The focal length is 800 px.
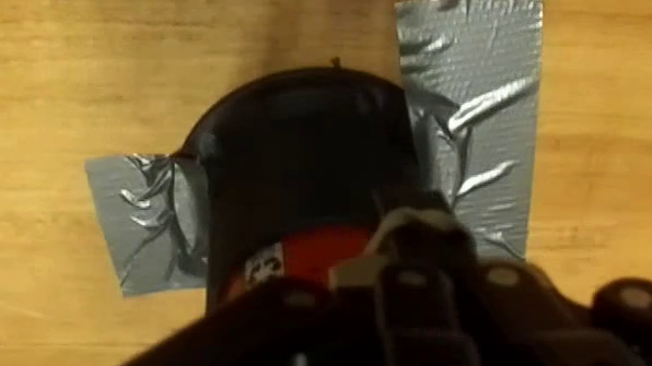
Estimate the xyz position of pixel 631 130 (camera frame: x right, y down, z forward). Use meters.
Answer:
(0.113, -0.020, 0.306)

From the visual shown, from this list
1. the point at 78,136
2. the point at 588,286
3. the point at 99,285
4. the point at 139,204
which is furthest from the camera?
the point at 588,286

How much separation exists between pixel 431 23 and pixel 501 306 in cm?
16.4

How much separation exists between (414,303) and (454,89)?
0.175 m

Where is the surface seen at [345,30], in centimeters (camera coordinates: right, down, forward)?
(0.6, -5.2, 26.9)

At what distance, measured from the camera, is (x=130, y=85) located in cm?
27.3

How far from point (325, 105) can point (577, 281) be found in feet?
0.487

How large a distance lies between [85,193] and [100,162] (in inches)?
0.64

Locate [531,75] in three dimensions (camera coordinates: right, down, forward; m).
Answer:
(0.072, -0.038, 0.287)

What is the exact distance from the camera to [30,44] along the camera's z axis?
0.854ft

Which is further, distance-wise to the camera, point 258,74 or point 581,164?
point 581,164

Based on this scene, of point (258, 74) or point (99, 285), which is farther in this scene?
point (99, 285)

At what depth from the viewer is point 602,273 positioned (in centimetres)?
34.9

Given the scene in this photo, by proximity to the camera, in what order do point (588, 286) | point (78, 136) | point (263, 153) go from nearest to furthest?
point (263, 153) < point (78, 136) < point (588, 286)

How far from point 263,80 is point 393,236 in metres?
0.140

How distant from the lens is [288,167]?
25.2cm

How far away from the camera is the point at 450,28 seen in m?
0.273

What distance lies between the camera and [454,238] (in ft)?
0.482

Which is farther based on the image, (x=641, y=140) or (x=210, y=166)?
(x=641, y=140)

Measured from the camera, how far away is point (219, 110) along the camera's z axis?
280mm

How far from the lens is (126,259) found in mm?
320

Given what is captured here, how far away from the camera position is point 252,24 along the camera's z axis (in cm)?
26.4

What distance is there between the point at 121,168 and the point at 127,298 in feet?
0.219
